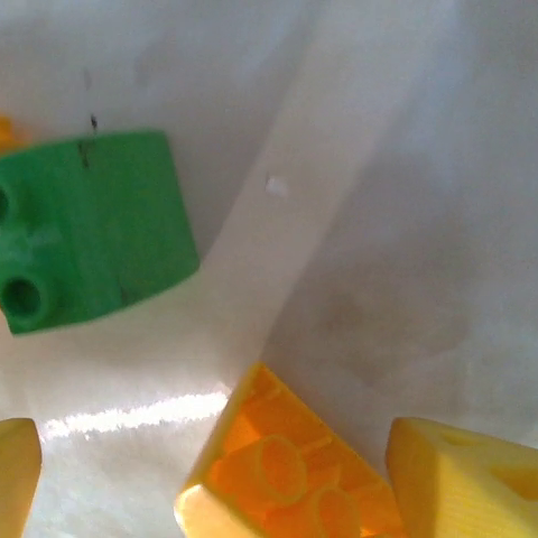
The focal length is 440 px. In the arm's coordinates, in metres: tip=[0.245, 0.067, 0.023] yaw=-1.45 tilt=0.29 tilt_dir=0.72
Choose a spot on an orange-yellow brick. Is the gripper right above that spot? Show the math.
Orange-yellow brick: at (285, 482)
Where the gripper would land: (215, 440)
Offset right in the image ≈ 0.015 m
Offset up in the image ≈ 0.003 m
Image right, in the arm's axes = (cos(yaw), sin(yaw)) = (cos(-1.45), sin(-1.45)) = (0.121, -0.993)
Image up, in the arm's axes = (-sin(yaw), cos(yaw)) = (0.993, 0.121)
Move = offset right · image right + offset up · image up = 0.015 · (0.121, -0.993) + 0.003 · (0.993, 0.121) = (0.005, -0.015) m
New position = tip + move = (0.245, 0.067) + (0.005, -0.015) = (0.250, 0.052) m
Distance to move = √(0.005² + (-0.015)²) = 0.016 m
Lined up (within 0.02 m)? 0.016 < 0.02, so yes
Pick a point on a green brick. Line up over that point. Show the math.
Green brick: at (84, 230)
Where the gripper would land: (215, 440)
Offset right in the image ≈ -0.021 m
Offset up in the image ≈ 0.046 m
Image right, in the arm's axes = (cos(yaw), sin(yaw)) = (cos(-1.45), sin(-1.45)) = (0.121, -0.993)
Image up, in the arm's axes = (-sin(yaw), cos(yaw)) = (0.993, 0.121)
Move = offset right · image right + offset up · image up = -0.021 · (0.121, -0.993) + 0.046 · (0.993, 0.121) = (0.043, 0.026) m
New position = tip + move = (0.245, 0.067) + (0.043, 0.026) = (0.288, 0.093) m
Distance to move = √(0.043² + 0.026²) = 0.050 m
Lined up already (within 0.02 m)? 0.050 ≥ 0.02, so no
